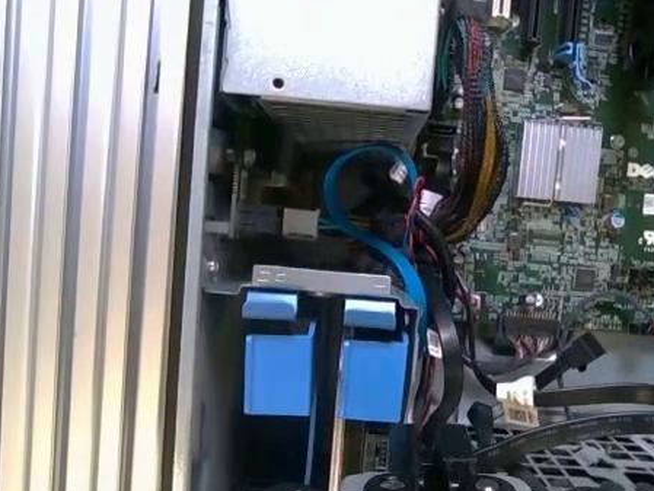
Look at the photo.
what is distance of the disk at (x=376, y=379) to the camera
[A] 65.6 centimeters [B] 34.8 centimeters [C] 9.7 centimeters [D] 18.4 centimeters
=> D
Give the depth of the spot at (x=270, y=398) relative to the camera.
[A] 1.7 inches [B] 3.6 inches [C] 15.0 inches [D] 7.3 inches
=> D
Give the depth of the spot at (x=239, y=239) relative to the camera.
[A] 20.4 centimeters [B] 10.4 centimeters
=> A
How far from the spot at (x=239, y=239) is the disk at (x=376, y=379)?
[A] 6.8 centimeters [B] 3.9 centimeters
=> A
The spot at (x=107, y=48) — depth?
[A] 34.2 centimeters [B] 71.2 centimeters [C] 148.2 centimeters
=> A
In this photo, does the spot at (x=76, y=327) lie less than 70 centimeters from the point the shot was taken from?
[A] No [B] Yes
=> B
